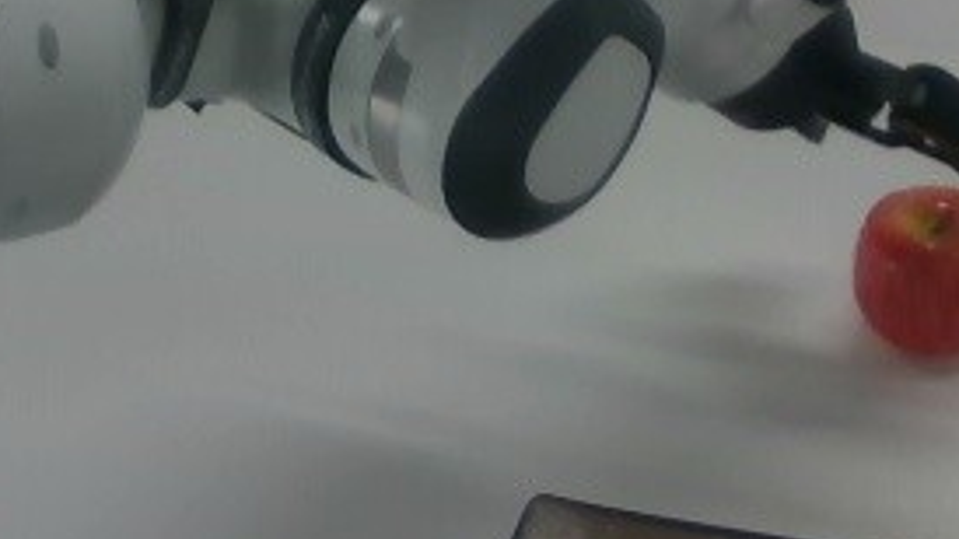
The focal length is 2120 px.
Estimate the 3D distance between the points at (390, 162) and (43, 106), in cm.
21.3
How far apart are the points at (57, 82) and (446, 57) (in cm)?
19.5
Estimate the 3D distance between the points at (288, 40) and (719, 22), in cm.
17.4
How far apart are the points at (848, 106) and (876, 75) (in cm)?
1.9
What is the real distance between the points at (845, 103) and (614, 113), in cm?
17.6
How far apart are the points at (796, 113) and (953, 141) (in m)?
0.070
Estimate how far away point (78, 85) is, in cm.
67.2
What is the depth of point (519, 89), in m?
0.797
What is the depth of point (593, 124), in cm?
81.4
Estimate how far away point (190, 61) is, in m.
0.850
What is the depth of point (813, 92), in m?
0.917
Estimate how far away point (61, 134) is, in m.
0.671
